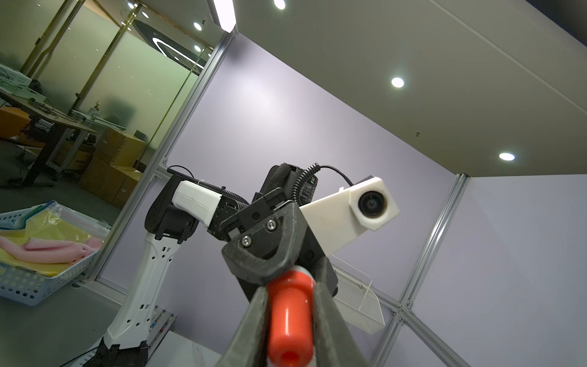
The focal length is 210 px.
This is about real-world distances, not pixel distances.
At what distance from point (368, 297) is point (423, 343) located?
0.20 meters

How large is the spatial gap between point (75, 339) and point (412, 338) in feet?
3.20

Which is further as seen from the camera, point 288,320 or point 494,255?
point 494,255

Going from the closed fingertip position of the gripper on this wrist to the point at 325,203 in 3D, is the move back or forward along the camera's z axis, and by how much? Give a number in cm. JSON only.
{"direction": "forward", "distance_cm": 8.9}

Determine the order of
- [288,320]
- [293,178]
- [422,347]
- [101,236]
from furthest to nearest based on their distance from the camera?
[101,236] > [422,347] > [293,178] > [288,320]

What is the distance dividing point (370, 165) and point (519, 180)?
432 millimetres

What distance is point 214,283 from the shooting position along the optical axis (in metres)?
0.73

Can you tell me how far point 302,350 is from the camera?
71 millimetres

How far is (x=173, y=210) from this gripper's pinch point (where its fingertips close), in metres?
0.43

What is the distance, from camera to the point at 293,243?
107 millimetres

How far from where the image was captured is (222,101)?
0.73 meters

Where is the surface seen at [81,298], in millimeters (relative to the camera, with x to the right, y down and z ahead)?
(-604, 322, 593)

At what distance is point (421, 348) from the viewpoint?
0.66 metres

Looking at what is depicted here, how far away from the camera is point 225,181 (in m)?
0.73

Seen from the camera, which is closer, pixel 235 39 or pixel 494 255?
pixel 494 255

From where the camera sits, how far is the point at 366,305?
2.345 ft

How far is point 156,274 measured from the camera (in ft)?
1.41

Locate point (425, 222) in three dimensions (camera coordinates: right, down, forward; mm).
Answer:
(529, 160, 802)

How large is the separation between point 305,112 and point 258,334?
750mm

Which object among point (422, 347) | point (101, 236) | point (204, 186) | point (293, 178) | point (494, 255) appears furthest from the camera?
point (101, 236)

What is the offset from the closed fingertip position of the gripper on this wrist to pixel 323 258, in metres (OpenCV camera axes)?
(0.025, 0.007, 0.064)

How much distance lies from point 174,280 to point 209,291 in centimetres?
12.6

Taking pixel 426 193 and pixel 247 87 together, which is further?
pixel 426 193

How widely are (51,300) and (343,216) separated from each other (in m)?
0.82

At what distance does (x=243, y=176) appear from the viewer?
0.73 metres

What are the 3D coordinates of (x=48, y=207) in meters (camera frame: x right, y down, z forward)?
(-0.854, 0.096, 0.723)

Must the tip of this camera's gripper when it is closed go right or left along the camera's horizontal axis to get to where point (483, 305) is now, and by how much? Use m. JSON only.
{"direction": "right", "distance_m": 0.534}
